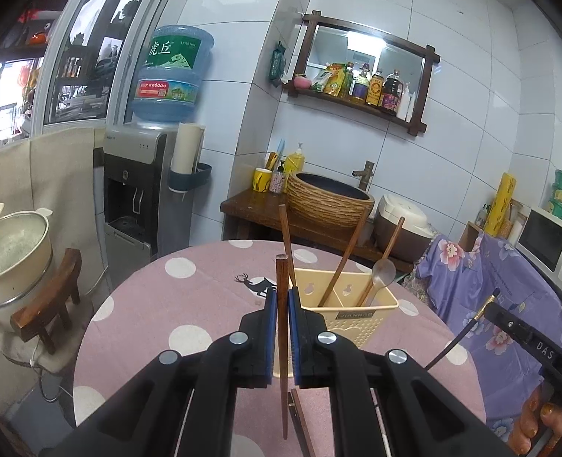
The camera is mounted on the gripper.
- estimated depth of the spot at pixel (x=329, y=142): 112 cm
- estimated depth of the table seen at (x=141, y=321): 30 cm
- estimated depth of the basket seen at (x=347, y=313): 23 cm
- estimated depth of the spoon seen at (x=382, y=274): 29 cm
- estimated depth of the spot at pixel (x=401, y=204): 74 cm
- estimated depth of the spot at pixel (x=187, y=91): 66 cm
